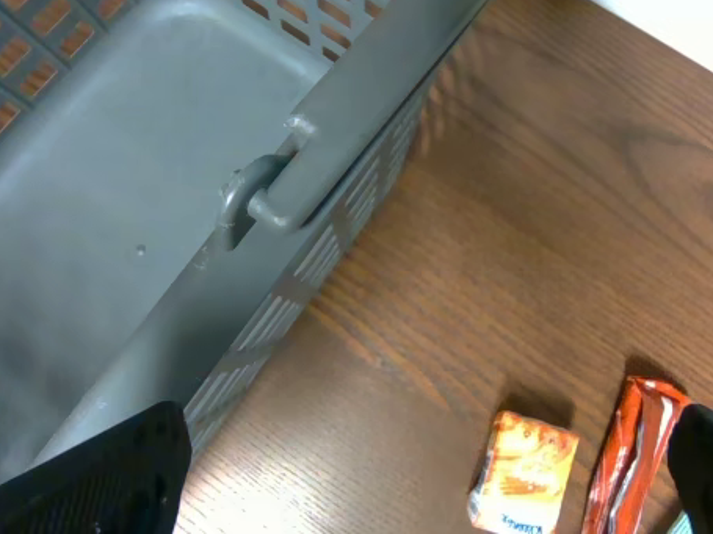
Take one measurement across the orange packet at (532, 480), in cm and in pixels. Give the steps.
Real size ≈ 5.3 cm
Endpoints: (484, 467), (564, 489)
Size in pixels = √((564 - 484)² + (489 - 467)²) = 83 px
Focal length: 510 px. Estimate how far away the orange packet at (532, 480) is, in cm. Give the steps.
Depth = focal length · real size / size in pixels = 510 · 5.3 / 83 = 32.6 cm
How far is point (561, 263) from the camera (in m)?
0.39
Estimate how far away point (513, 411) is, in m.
0.36
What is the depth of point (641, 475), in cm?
33.2
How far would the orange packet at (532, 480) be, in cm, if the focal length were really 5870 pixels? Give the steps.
Depth = focal length · real size / size in pixels = 5870 · 5.3 / 83 = 374.8 cm
